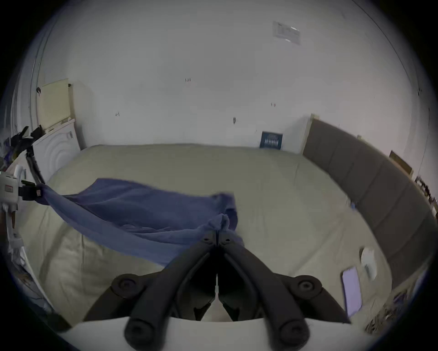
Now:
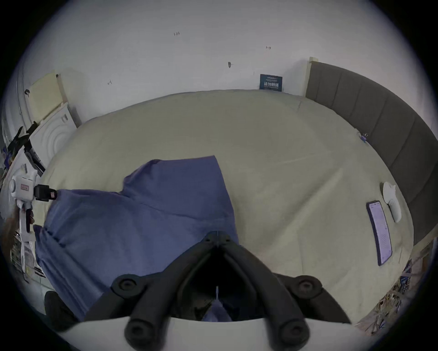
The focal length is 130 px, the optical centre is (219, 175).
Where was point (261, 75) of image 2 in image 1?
[263, 133]
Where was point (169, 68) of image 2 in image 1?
[177, 116]
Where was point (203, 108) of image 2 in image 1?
[206, 176]
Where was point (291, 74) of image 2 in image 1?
[292, 131]
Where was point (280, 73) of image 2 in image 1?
[281, 130]
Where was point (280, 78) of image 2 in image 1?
[281, 136]
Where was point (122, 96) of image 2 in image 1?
[128, 132]
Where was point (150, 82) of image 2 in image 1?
[157, 125]
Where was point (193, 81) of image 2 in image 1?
[198, 133]
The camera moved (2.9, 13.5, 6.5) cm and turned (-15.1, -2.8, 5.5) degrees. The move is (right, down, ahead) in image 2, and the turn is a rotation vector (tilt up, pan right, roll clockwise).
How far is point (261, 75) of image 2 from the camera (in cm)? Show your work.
In image 1: (263, 133)
Lens distortion: too large to triangulate
Depth by eye: about 71.6 cm
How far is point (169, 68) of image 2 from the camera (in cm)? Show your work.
In image 1: (177, 116)
Lens distortion: too large to triangulate
Depth by eye: about 65.7 cm
